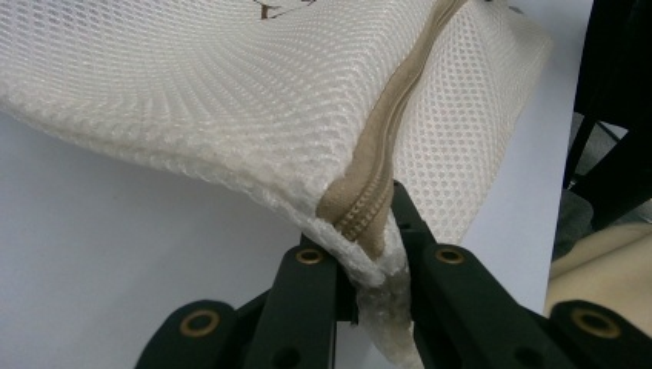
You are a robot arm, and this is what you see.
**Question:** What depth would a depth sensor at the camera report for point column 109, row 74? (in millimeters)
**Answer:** ~119 mm.

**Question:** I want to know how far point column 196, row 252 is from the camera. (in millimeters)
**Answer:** ~142 mm.

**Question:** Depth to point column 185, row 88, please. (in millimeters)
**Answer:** ~110 mm.

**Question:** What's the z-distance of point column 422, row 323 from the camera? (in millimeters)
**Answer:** ~72 mm.

